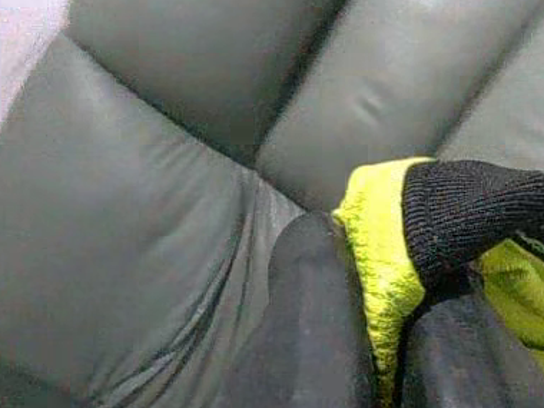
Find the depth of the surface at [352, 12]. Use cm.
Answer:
84.6 centimetres
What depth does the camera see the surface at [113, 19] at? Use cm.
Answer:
87.5 centimetres
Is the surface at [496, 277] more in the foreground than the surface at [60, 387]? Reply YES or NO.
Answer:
YES
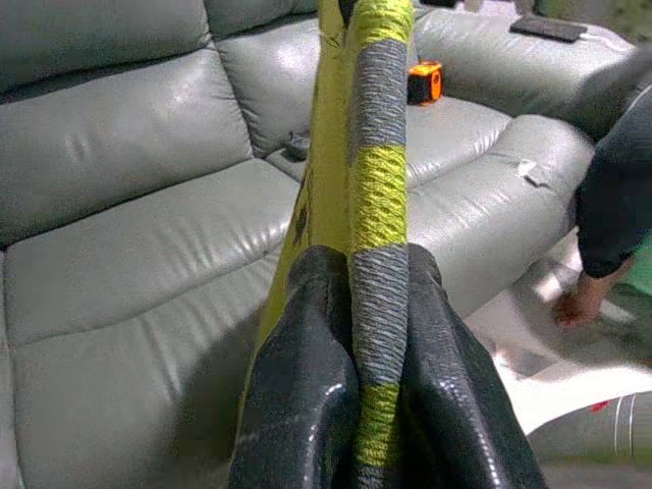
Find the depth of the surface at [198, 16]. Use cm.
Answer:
86.1 centimetres
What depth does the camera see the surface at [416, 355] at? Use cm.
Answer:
6.0 centimetres
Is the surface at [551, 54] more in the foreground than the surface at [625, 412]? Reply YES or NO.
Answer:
NO
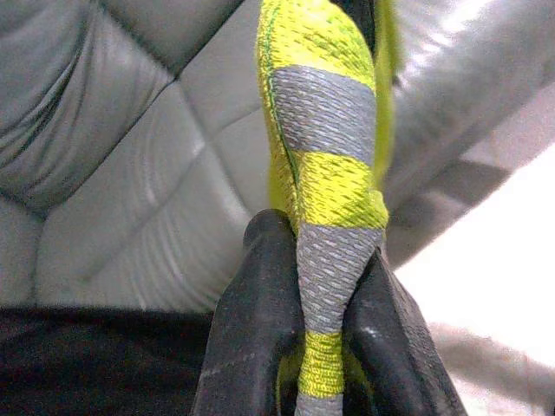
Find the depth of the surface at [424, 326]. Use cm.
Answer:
6.4 centimetres
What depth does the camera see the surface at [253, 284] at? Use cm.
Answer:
6.3 centimetres
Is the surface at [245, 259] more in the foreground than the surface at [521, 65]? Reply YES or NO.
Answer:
YES
